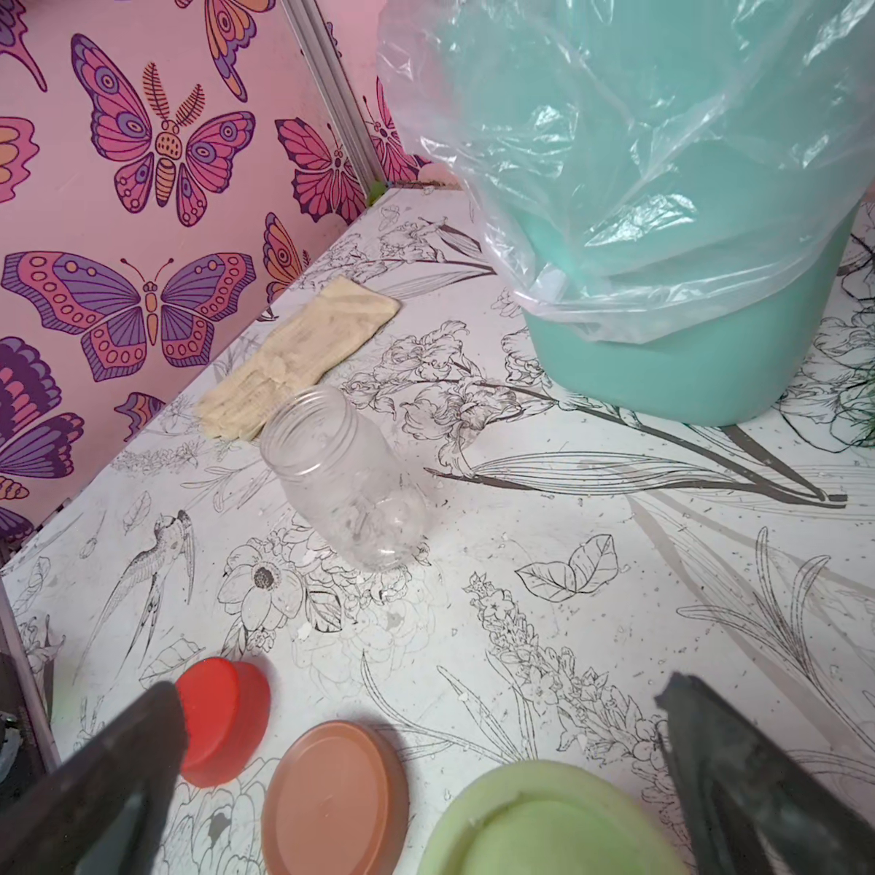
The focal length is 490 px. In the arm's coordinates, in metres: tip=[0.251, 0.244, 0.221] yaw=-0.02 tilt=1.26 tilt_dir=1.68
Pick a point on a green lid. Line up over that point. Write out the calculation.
Green lid: pixel (539, 818)
Going straight down, the gripper lands at: (518, 791)
Error right in the picture ≈ 0.004 m
Error up in the picture ≈ -0.006 m
Picture right, in the arm's axes = (cos(yaw), sin(yaw)) = (cos(-0.02), sin(-0.02)) = (1.000, -0.020)
Picture up, in the arm's axes = (-sin(yaw), cos(yaw)) = (0.020, 1.000)
Move = error right × picture right + error up × picture up = 0.004 × (1.000, -0.020) + (-0.006) × (0.020, 1.000) = (0.004, -0.006) m
Goal = tip + move = (0.251, 0.244) + (0.004, -0.006) = (0.255, 0.238) m
Length of the move = √(0.004² + (-0.006)²) = 0.007 m
Lined up before the move (within 0.02 m)? 0.007 < 0.02, so yes
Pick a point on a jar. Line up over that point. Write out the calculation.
Jar: pixel (349, 484)
Going straight down, the gripper lands at: (518, 791)
Error right in the picture ≈ -0.093 m
Error up in the picture ≈ 0.156 m
Picture right, in the arm's axes = (cos(yaw), sin(yaw)) = (cos(-0.02), sin(-0.02)) = (1.000, -0.020)
Picture up, in the arm's axes = (-sin(yaw), cos(yaw)) = (0.020, 1.000)
Move = error right × picture right + error up × picture up = -0.093 × (1.000, -0.020) + 0.156 × (0.020, 1.000) = (-0.090, 0.158) m
Goal = tip + move = (0.251, 0.244) + (-0.090, 0.158) = (0.161, 0.402) m
Length of the move = √((-0.090)² + 0.158²) = 0.182 m
Lined up before the move (within 0.02 m)? 0.182 ≥ 0.02, so no
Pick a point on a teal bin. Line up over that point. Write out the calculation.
Teal bin: pixel (709, 375)
Going straight down, the gripper lands at: (518, 791)
Error right in the picture ≈ 0.127 m
Error up in the picture ≈ 0.204 m
Picture right, in the arm's axes = (cos(yaw), sin(yaw)) = (cos(-0.02), sin(-0.02)) = (1.000, -0.020)
Picture up, in the arm's axes = (-sin(yaw), cos(yaw)) = (0.020, 1.000)
Move = error right × picture right + error up × picture up = 0.127 × (1.000, -0.020) + 0.204 × (0.020, 1.000) = (0.131, 0.201) m
Goal = tip + move = (0.251, 0.244) + (0.131, 0.201) = (0.382, 0.445) m
Length of the move = √(0.131² + 0.201²) = 0.240 m
Lined up before the move (within 0.02 m)? 0.240 ≥ 0.02, so no
